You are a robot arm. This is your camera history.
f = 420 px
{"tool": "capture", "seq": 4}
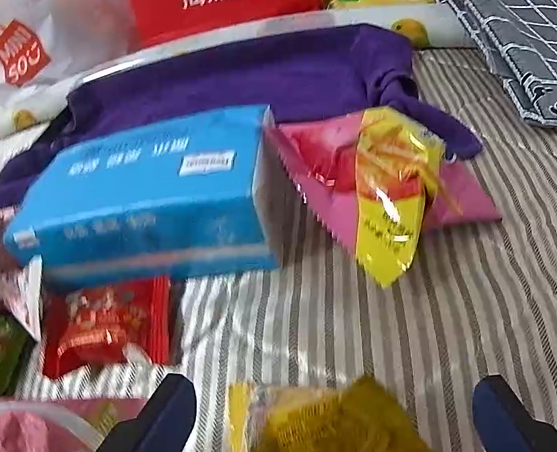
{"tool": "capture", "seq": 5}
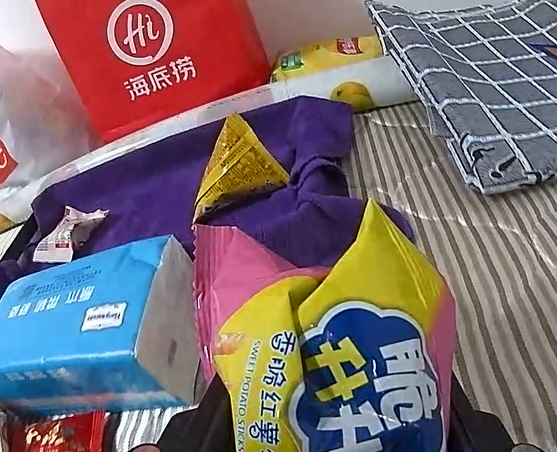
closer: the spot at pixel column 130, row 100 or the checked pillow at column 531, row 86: The checked pillow at column 531, row 86
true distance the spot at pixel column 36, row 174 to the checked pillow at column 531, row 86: 58.0 cm
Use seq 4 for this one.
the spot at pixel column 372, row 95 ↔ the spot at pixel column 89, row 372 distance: 24.6 cm
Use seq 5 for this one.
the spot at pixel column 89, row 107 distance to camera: 48.1 cm
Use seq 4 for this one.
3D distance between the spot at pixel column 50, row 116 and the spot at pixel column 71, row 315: 39.9 cm
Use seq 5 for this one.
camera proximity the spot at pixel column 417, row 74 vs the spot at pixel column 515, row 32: The spot at pixel column 417, row 74
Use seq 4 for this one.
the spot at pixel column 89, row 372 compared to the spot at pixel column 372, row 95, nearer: The spot at pixel column 89, row 372
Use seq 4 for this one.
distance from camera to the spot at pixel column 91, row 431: 13.2 cm
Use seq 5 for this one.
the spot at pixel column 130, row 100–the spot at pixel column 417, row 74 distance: 33.7 cm
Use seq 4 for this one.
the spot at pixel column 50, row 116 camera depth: 47.8 cm
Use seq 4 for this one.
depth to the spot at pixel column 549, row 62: 27.1 cm
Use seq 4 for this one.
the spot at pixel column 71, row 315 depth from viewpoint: 19.0 cm
